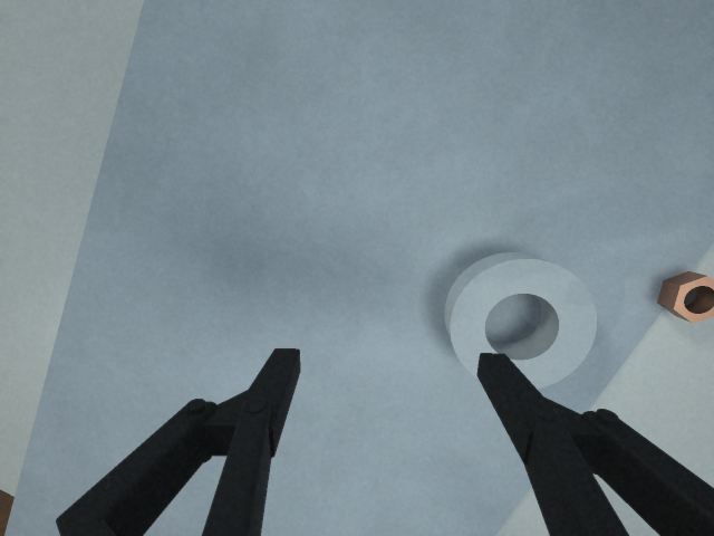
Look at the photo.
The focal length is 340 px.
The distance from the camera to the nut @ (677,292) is 15.1 centimetres.
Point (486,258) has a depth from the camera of 16.4 centimetres.
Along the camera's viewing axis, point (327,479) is 20.4 centimetres out.
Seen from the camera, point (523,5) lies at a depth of 14.4 centimetres.
